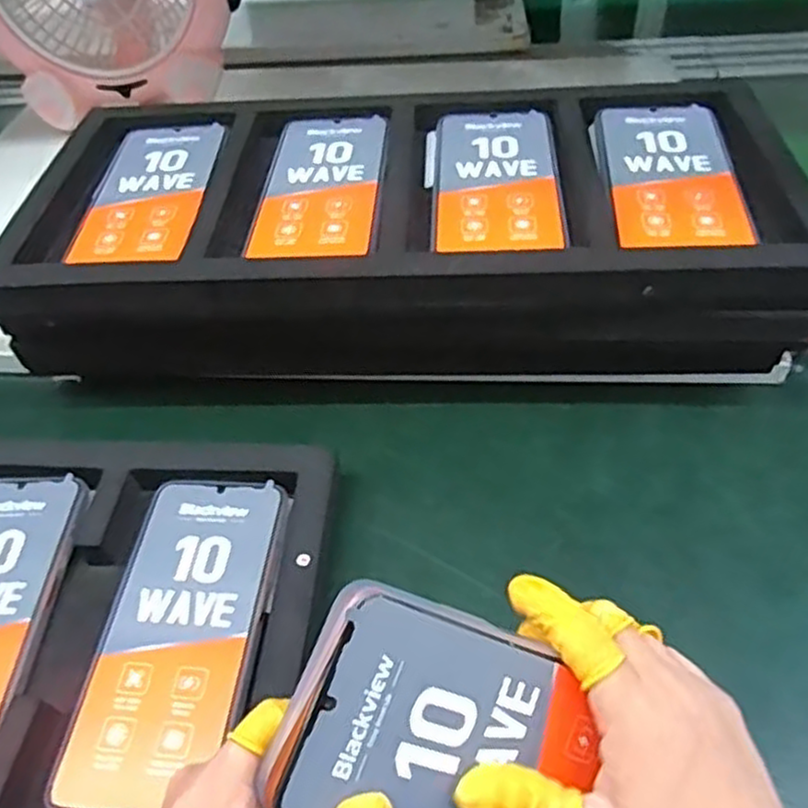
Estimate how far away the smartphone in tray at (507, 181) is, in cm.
47.3
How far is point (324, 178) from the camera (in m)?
0.48
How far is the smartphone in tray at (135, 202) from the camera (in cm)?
49.2
